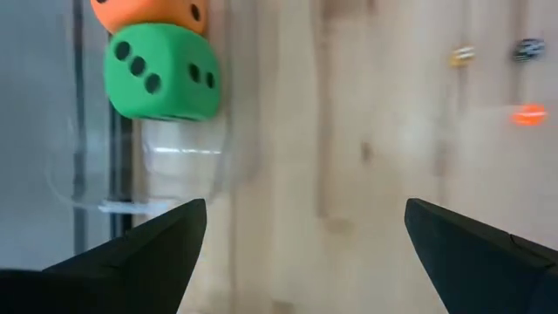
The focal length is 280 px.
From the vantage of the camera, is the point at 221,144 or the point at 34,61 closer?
the point at 221,144

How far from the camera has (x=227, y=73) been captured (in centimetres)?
31.2

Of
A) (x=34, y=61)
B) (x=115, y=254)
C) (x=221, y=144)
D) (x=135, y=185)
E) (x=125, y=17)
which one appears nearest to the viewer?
(x=115, y=254)

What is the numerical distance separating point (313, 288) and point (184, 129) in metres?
0.23

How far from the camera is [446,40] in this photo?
0.25m

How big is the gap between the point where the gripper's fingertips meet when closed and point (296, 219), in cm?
19.2

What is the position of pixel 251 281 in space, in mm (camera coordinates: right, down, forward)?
(-33, 135, 312)

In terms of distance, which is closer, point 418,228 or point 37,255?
point 418,228

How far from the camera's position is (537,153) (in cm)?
23.7

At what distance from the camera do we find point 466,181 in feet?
0.83

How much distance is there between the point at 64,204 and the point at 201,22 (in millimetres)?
306

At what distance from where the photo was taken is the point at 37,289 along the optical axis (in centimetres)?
4.1

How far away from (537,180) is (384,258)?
14.6 centimetres

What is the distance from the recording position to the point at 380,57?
0.27 m

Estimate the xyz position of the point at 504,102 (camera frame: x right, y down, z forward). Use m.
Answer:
(0.193, -0.050, 0.242)

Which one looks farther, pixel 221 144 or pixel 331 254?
pixel 221 144

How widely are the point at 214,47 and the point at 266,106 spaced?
92 millimetres

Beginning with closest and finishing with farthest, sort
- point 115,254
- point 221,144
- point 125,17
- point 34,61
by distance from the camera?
1. point 115,254
2. point 125,17
3. point 221,144
4. point 34,61

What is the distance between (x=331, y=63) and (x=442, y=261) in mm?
233

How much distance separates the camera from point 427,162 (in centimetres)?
26.1

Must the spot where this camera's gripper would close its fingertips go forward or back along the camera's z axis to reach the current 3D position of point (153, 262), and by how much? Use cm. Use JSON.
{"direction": "back", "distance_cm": 3.9}

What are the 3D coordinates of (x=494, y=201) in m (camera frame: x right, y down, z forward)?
(0.189, 0.037, 0.247)

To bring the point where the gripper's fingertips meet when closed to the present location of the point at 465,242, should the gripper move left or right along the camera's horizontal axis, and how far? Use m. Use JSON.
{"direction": "right", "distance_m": 0.040}

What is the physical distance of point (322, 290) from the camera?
291 millimetres

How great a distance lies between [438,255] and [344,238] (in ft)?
0.66

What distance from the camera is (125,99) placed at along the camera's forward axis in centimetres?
24.8

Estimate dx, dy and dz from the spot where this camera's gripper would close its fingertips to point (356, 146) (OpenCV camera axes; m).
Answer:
(0.063, -0.032, 0.168)
